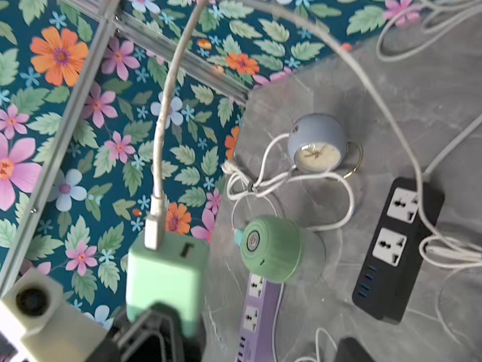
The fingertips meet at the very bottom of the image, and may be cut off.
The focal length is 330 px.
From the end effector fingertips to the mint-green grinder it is 358 mm.
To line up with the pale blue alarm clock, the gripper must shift right.
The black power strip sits 352 mm from the gripper's fingertips.
